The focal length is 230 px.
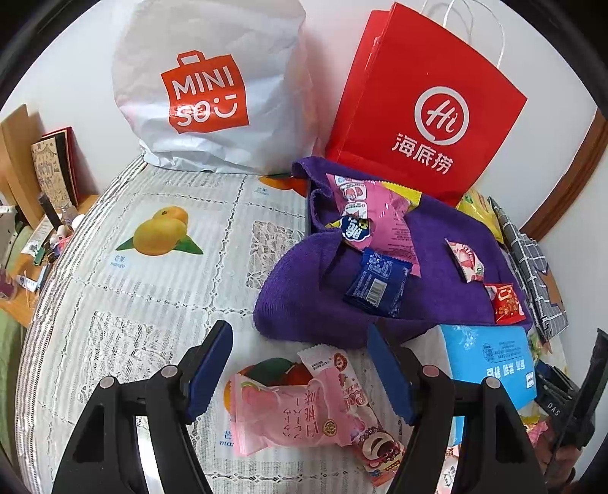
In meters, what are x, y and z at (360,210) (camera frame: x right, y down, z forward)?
(0.052, -0.046, 0.193)

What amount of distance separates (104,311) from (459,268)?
0.382 metres

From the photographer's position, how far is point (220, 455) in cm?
10.3

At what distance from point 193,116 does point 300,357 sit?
0.252 meters

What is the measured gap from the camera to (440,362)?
0.410 ft

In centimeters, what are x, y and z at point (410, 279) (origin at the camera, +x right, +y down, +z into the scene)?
(11.6, 1.6, 22.6)

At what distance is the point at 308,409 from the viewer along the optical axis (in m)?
0.119

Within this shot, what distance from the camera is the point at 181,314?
15.4cm

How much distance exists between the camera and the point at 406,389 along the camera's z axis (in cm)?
6.6

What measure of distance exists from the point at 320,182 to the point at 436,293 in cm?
17.2

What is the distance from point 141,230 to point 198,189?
0.083m

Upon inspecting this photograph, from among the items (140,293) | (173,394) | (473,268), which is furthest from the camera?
(473,268)

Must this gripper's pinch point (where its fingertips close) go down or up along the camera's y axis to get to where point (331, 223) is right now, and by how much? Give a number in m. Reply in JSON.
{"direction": "up", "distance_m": 0.072}

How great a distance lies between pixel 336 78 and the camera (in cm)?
26.6

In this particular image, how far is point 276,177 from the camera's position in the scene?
0.283 m

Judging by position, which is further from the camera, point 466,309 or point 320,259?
point 466,309

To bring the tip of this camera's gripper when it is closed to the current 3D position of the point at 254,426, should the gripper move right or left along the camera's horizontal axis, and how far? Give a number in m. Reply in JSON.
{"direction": "left", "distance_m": 0.025}

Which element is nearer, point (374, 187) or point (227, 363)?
point (227, 363)

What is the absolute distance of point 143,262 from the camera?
0.170 m

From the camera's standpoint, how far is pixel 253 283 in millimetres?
184

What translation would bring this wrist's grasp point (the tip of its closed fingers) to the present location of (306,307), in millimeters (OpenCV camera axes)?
(4, -8, 15)

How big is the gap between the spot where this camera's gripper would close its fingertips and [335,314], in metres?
0.027

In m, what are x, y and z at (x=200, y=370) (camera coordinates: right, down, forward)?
(-0.037, 0.039, 0.074)

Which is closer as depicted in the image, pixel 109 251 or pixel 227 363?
pixel 227 363

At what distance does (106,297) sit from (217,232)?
0.119 metres

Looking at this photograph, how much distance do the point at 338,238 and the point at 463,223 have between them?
0.274m

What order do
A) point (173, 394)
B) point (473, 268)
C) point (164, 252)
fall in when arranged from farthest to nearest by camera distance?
1. point (473, 268)
2. point (164, 252)
3. point (173, 394)
